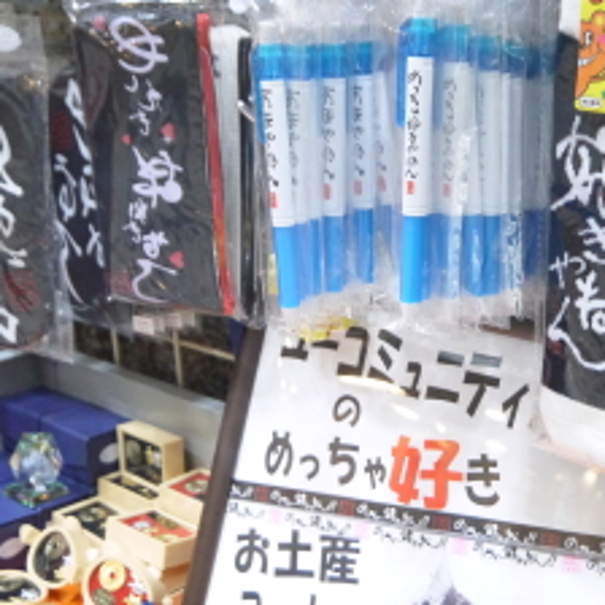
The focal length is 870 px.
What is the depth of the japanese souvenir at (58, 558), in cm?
67.6
